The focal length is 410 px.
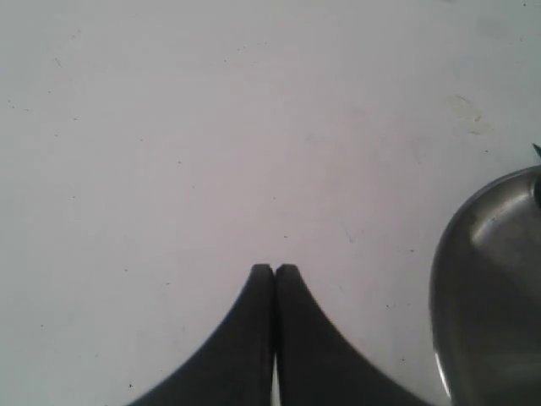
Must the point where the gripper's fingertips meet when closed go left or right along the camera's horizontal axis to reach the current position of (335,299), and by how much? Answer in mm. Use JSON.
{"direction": "right", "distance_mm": 42}

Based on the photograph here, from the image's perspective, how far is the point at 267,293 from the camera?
0.097m

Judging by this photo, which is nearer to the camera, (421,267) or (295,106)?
(421,267)

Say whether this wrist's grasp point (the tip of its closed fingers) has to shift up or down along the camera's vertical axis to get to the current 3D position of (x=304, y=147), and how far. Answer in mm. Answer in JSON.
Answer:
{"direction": "up", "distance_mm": 63}

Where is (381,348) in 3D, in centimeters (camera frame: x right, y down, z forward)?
(6.9, 10.2, 25.9)

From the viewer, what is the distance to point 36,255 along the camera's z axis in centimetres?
29.4

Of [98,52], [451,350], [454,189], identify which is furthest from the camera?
[98,52]

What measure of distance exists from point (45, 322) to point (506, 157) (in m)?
0.363

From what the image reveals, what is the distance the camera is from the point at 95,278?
0.933 feet

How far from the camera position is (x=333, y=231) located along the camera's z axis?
306 mm

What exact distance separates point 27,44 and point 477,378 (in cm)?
49.0

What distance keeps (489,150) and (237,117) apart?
0.710 ft

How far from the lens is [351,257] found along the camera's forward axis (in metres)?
0.294

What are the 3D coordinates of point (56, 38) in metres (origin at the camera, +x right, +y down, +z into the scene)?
(-0.224, -0.153, 0.441)

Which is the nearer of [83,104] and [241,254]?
[241,254]

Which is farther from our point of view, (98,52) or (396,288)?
(98,52)

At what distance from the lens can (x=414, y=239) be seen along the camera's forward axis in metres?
0.302

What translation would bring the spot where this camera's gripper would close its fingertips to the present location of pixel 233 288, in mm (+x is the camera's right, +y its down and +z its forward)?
(-26, 38, 161)

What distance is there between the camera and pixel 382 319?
0.269 m

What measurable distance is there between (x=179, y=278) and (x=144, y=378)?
0.063m

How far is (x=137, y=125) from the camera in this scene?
367 mm

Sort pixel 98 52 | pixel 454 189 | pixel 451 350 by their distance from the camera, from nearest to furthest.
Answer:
pixel 451 350, pixel 454 189, pixel 98 52

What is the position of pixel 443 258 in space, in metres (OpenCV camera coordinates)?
(0.118, 0.050, 0.284)

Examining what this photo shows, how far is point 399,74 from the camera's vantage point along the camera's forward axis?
40.6 cm

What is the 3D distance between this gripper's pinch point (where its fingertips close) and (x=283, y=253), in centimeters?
17.7

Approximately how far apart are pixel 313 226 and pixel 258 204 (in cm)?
4.5

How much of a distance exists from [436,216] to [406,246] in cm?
3.7
